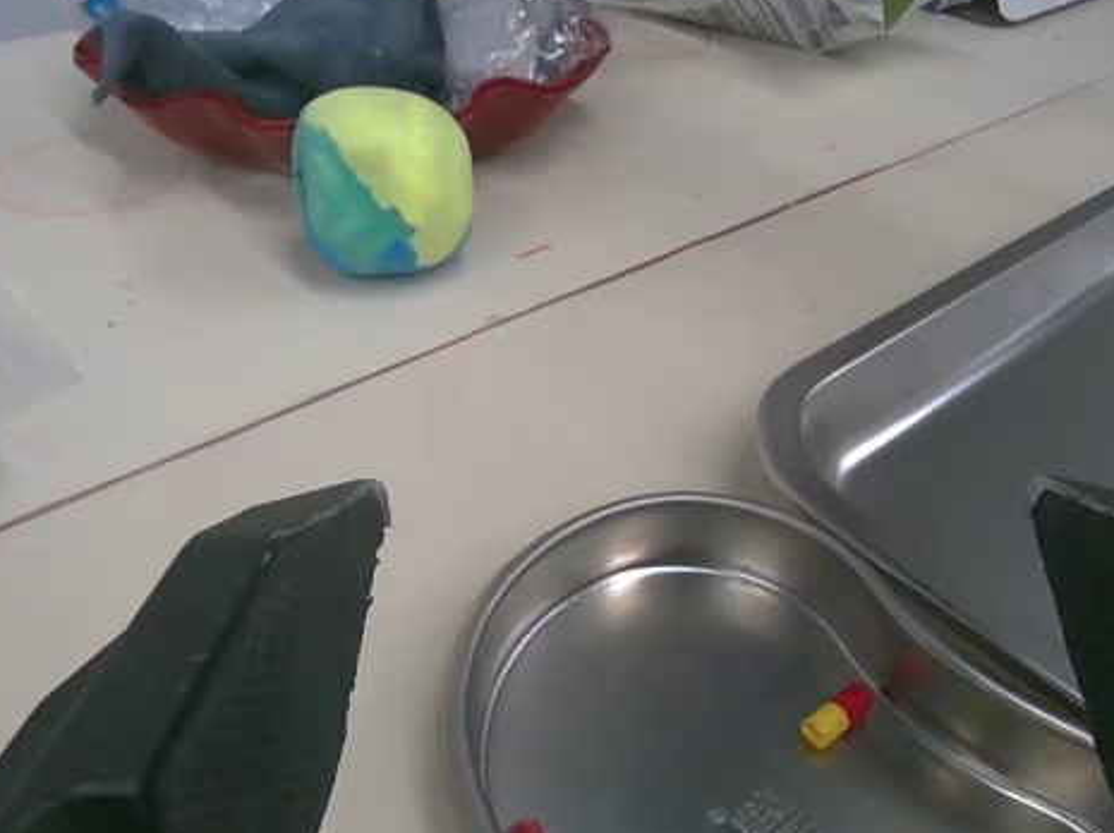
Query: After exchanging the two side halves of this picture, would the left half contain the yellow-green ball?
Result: No
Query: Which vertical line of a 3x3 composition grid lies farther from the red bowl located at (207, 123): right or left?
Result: Right
